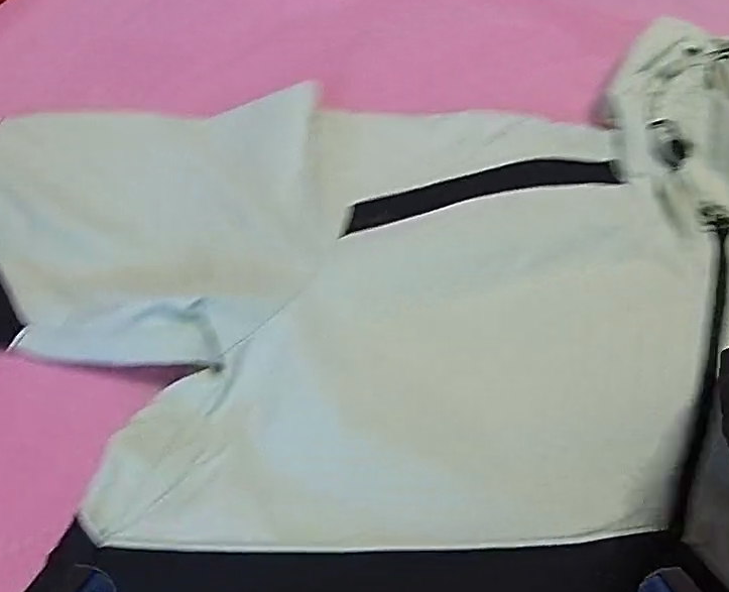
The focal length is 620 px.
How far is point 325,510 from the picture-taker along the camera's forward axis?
0.908 ft

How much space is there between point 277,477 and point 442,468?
80mm

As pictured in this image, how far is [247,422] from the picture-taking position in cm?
29.8

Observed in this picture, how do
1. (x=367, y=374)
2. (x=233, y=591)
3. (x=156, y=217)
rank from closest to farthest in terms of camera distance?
(x=233, y=591) < (x=367, y=374) < (x=156, y=217)

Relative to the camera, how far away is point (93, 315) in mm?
322

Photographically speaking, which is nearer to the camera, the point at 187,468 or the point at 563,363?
the point at 187,468

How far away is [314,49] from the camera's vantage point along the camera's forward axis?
49.1cm

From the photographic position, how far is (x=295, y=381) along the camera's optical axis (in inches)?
12.16

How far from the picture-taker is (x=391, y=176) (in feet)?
1.303

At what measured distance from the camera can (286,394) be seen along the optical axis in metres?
0.306

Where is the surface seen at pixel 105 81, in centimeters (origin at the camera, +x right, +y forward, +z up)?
(-21.4, 46.8, 18.7)

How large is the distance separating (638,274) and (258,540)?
280 millimetres

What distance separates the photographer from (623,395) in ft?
1.059

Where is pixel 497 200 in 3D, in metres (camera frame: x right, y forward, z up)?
(0.084, 0.386, 0.062)

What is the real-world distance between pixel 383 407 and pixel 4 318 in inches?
9.11

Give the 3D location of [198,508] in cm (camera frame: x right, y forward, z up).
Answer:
(-7.9, 27.2, -9.8)

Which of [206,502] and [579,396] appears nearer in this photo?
[206,502]

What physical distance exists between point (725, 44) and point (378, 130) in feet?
1.258

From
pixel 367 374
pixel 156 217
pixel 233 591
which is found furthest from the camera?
pixel 156 217

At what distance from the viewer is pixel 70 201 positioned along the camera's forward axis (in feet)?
1.226

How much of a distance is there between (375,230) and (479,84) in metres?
0.191

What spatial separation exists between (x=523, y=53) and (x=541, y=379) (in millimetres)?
319
